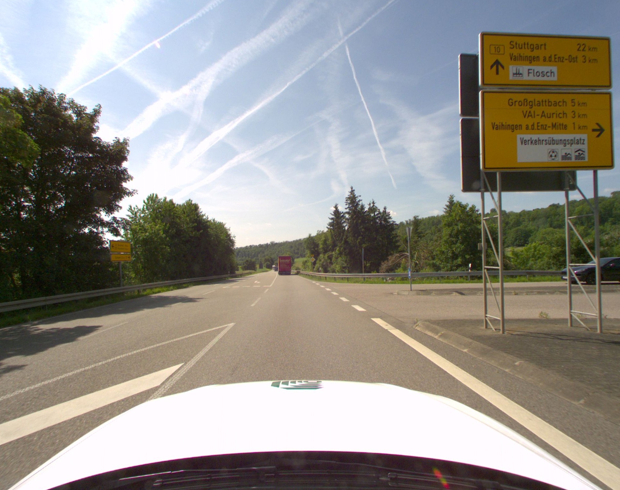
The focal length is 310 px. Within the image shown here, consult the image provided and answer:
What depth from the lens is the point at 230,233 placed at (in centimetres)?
6228

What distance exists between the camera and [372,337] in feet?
20.6

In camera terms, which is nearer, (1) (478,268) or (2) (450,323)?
(2) (450,323)

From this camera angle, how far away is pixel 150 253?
28.0 m

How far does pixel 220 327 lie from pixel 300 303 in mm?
5328

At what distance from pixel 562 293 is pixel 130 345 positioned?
686 inches

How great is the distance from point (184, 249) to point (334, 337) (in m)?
31.3

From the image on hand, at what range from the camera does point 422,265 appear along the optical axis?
31.1 m

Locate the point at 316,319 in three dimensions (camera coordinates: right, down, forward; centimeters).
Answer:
(14, 204, 850)

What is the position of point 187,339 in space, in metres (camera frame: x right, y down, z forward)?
(-2.56, 1.95, 6.18)

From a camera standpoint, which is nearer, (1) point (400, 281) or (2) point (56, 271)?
(2) point (56, 271)

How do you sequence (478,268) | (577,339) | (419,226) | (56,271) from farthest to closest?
(419,226) → (478,268) → (56,271) → (577,339)

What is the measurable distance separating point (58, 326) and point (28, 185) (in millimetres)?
10023

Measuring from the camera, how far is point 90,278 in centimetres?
1699

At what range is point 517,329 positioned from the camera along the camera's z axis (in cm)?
648

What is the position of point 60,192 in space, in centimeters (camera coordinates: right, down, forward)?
(-1306, -268, 1558)

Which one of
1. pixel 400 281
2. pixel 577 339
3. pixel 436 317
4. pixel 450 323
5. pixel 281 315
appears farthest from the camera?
pixel 400 281

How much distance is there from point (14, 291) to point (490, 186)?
1908 cm

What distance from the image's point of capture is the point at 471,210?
29.8 metres

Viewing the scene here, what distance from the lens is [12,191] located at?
15.5m

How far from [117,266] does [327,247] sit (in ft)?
167

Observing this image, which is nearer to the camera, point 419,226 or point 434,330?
point 434,330

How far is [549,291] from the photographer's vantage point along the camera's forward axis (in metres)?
14.7
